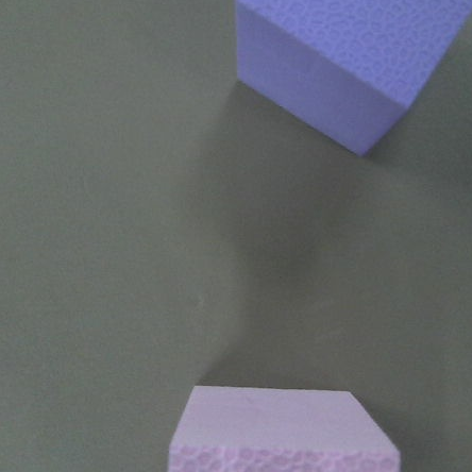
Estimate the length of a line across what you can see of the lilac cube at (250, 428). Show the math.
Actual size ≈ 5.6 cm
Edges: (177, 428), (378, 428)
Apparent size = 378 − 177 = 201 px
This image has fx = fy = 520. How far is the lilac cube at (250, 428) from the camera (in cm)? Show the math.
Distance = focal length × actual size ÷ apparent size = 520 × 5.6 ÷ 201 = 14.5 cm
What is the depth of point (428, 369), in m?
0.20
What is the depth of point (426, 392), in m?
0.20
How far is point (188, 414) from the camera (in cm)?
15.3
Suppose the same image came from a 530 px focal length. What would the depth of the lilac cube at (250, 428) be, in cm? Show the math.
Distance = focal length × actual size ÷ apparent size = 530 × 5.6 ÷ 201 = 14.8 cm
